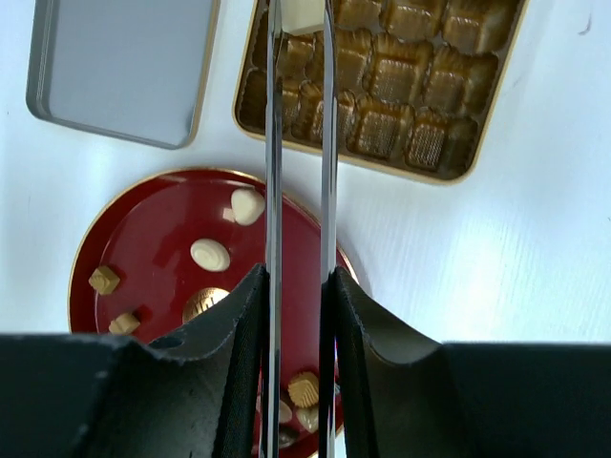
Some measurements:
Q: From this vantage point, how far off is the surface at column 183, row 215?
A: about 0.357 m
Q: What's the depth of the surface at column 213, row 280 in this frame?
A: about 0.359 m
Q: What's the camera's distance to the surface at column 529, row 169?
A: about 0.293 m
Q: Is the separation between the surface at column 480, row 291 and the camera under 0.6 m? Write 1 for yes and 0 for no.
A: 1
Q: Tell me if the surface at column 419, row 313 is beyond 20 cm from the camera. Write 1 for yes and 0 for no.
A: 1
